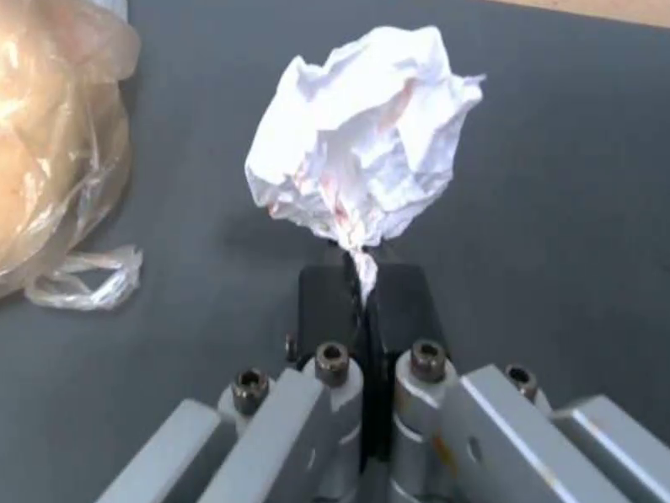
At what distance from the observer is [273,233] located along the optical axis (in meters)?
0.14

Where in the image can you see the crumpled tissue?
(365,133)

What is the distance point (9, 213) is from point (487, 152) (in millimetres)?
157

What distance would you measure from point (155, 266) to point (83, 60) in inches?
2.22

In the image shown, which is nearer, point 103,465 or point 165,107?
point 103,465

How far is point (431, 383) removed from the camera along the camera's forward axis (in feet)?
0.30

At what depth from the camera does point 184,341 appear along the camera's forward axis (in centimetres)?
12.3

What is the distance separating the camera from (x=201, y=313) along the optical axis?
0.13 meters

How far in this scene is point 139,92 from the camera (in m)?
0.17

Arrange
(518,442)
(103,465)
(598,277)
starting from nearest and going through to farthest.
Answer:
1. (518,442)
2. (103,465)
3. (598,277)

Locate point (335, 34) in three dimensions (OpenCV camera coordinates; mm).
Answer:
(0, -74, 186)

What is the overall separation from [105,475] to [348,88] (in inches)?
4.01

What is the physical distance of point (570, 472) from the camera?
0.207 ft

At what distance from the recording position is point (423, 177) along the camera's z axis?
0.382 ft

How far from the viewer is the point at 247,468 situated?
2.53 inches

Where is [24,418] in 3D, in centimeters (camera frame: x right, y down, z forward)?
(-8.9, 3.6, 11.2)

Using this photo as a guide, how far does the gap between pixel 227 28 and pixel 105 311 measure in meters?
0.11

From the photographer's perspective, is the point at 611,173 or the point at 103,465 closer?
the point at 103,465
